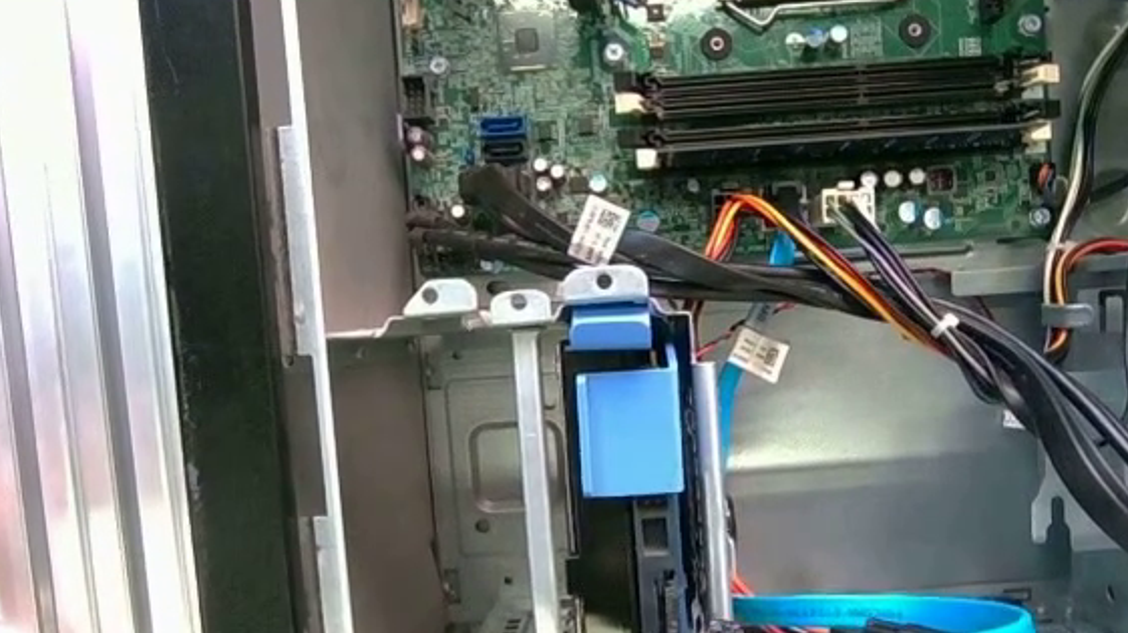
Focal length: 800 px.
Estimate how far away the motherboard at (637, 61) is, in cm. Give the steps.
True size ≈ 23.9 cm
Edge pixels: (401, 61), (1048, 61)
Size in pixels = 1048 - 401 = 647 px
Depth = focal length * true size / size in pixels = 800 * 23.9 / 647 = 29.6 cm
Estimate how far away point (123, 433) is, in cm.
32.5
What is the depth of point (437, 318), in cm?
16.9
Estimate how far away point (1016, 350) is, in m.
0.242
